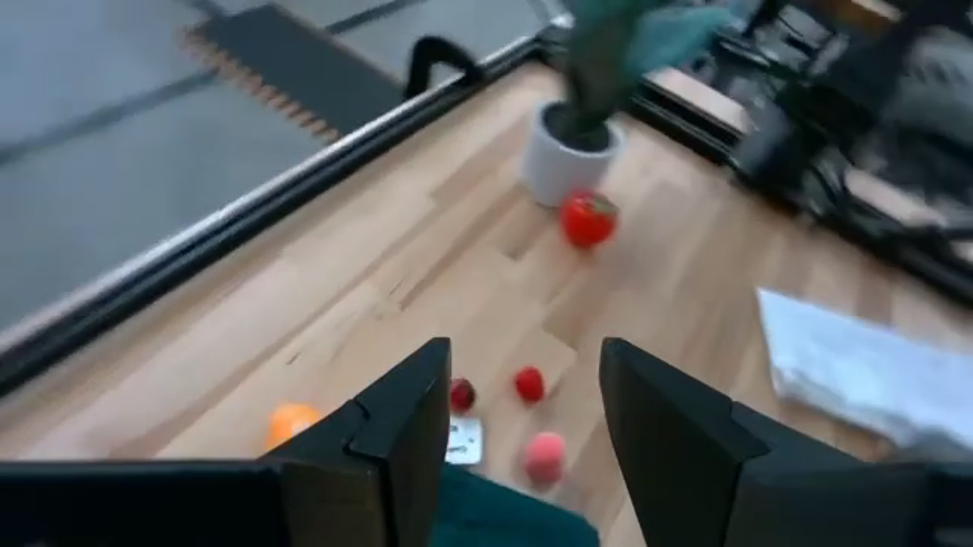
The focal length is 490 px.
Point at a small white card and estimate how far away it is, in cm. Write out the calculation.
Pixel: (464, 447)
Opposite edges: (462, 463), (468, 418)
Span in the image = √((468 - 462)² + (463 - 418)²) = 45 px
Real span ≈ 3.2 cm
Distance = focal length · real span / span in the image = 490 · 3.2 / 45 = 34.8 cm
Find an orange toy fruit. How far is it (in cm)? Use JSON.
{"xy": [295, 417], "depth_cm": 31.3}
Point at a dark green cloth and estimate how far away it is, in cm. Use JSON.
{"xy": [488, 517], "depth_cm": 31.8}
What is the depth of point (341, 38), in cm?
230.8
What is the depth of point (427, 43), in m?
0.60
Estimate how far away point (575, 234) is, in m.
0.49
